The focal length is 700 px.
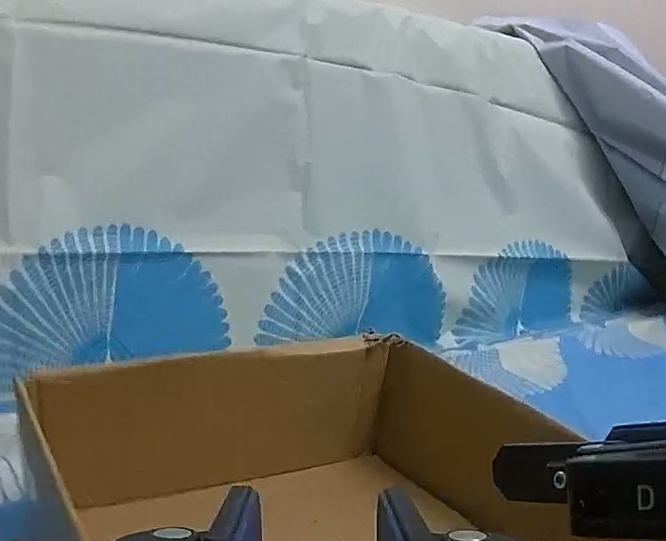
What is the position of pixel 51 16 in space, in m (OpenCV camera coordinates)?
(-0.265, -0.248, 0.602)

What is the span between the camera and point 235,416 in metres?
0.48

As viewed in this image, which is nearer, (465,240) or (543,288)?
(465,240)

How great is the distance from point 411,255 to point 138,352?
357 millimetres

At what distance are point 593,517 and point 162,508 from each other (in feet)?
1.16

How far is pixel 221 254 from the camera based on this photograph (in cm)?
71.9

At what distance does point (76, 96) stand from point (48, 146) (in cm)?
5.6

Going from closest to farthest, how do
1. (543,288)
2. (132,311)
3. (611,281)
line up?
(132,311) < (543,288) < (611,281)

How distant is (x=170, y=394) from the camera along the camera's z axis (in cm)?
44.8

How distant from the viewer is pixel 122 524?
42.6 cm

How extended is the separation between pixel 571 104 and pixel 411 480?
765 millimetres

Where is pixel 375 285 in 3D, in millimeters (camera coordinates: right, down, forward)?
(50, 18, 829)

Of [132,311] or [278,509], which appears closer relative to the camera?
[278,509]

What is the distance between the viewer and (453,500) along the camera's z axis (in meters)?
0.48

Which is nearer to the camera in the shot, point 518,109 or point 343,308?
point 343,308

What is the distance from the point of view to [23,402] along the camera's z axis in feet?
1.19

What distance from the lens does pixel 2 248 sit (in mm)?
582

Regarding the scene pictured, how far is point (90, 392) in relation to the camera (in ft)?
1.37

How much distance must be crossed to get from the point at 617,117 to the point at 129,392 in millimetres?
905

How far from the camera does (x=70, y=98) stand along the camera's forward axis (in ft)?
2.02

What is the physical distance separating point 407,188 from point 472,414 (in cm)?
43.8

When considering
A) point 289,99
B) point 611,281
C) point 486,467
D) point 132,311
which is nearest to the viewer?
point 486,467

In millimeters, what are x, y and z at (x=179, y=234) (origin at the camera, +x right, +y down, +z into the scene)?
(-152, -37, 690)
